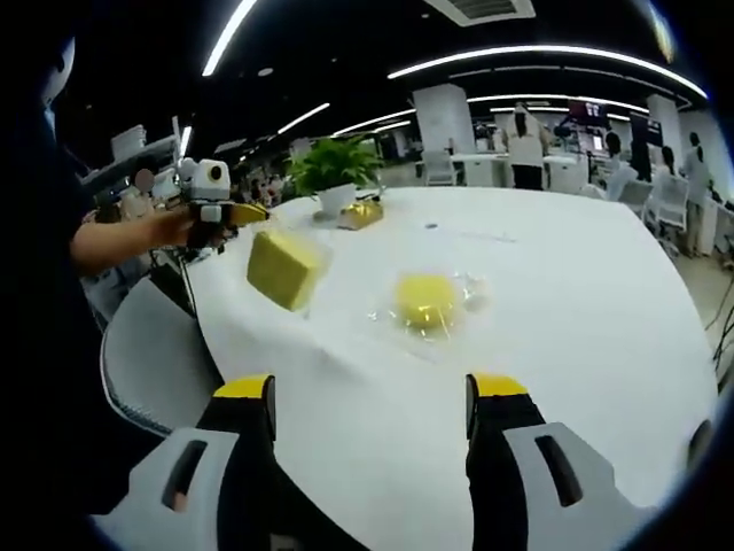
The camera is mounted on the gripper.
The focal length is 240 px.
Checking pixel (x=354, y=216) against pixel (x=252, y=371), the farther from the camera turns out to be pixel (x=354, y=216).
Pixel (x=330, y=250) has a depth from the camera of 641 mm.
Between pixel (x=514, y=367) and pixel (x=330, y=250), the distance is 525 mm.
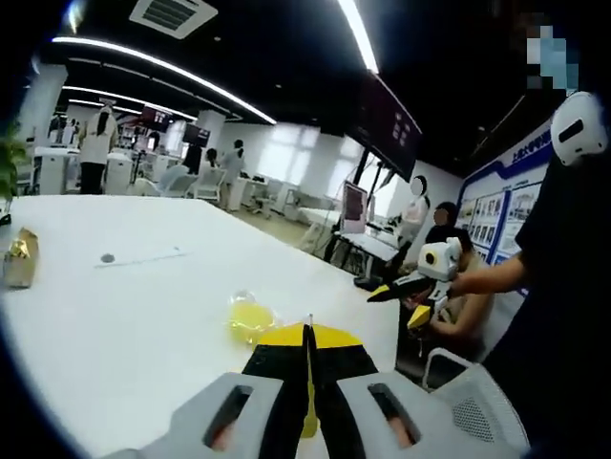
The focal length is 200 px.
Checking pixel (x=319, y=147) against pixel (x=174, y=165), the farther from the camera turns out to be pixel (x=319, y=147).
Pixel (x=213, y=280) has a depth from the camera of 418 mm.
Between pixel (x=188, y=76) and pixel (x=213, y=280), the distance is 4375 mm.
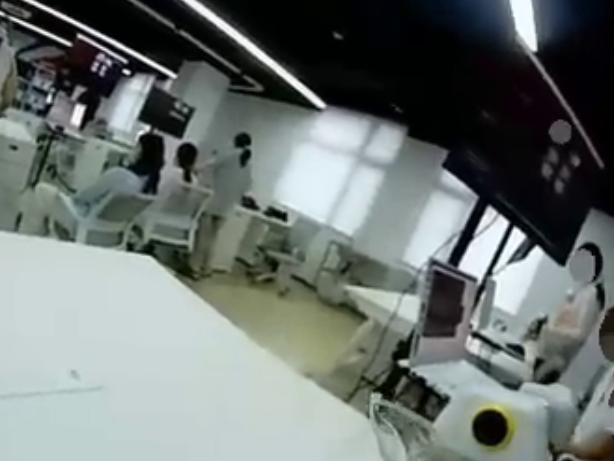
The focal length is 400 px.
Checking pixel (x=301, y=383) against pixel (x=139, y=377), the farther from the camera turns out to be pixel (x=301, y=383).
Pixel (x=258, y=112) has a depth from the camera of 6318 mm.
Between pixel (x=135, y=83) and pixel (x=454, y=290), the distance is 6554 mm.
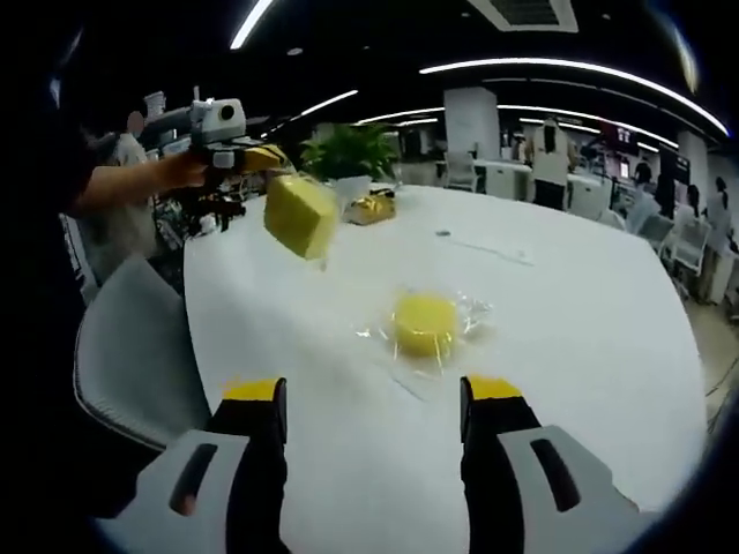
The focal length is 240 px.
Checking pixel (x=233, y=163) against pixel (x=308, y=113), the farther from the camera turns out to be pixel (x=308, y=113).
Pixel (x=177, y=187) has a depth from the camera of 272 mm.
Between pixel (x=177, y=174) and pixel (x=308, y=113), the distance is 5512 mm.
